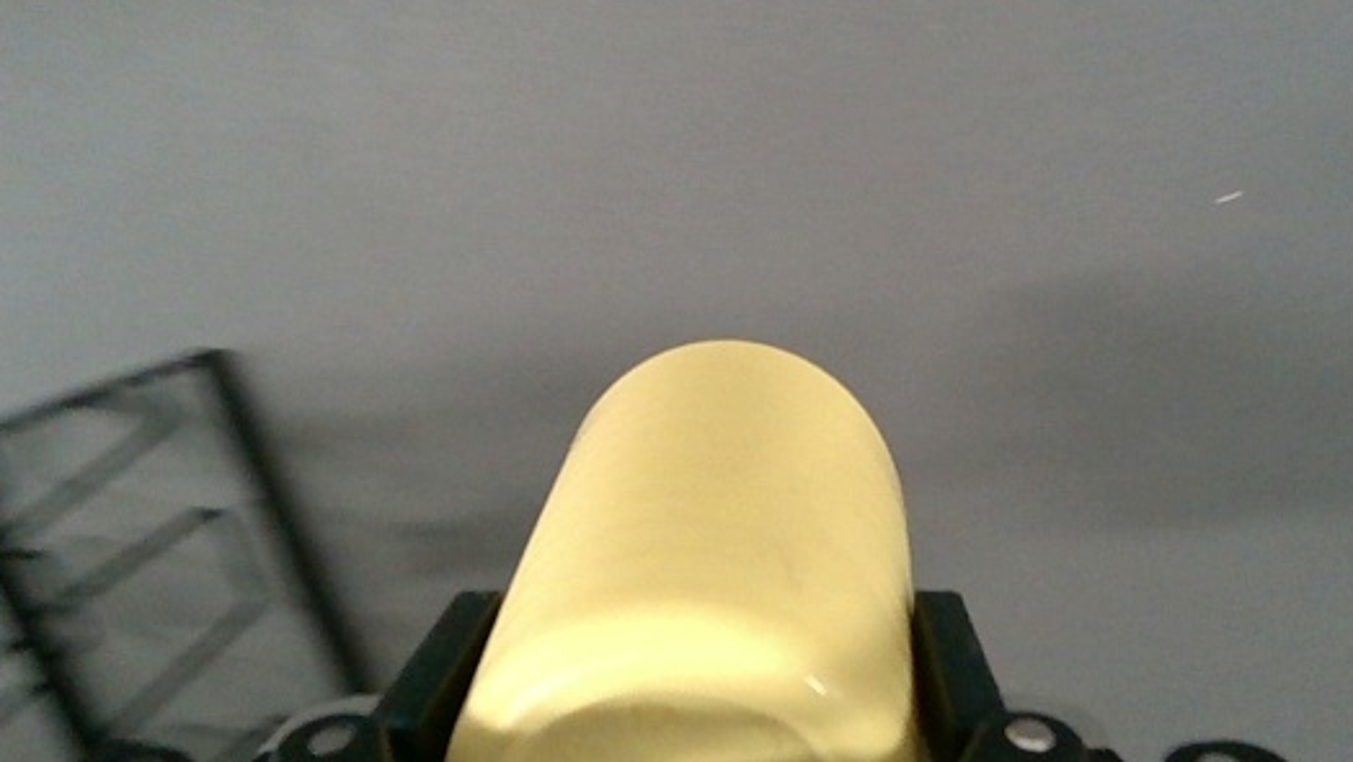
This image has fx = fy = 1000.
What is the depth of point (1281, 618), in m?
0.327
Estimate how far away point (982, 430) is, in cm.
32.6
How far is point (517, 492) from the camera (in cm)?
35.7
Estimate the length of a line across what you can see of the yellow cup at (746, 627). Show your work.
Physical span ≈ 5.4 cm
Edges: (497, 627), (907, 627)
Apparent span = 907 − 497 = 410 px
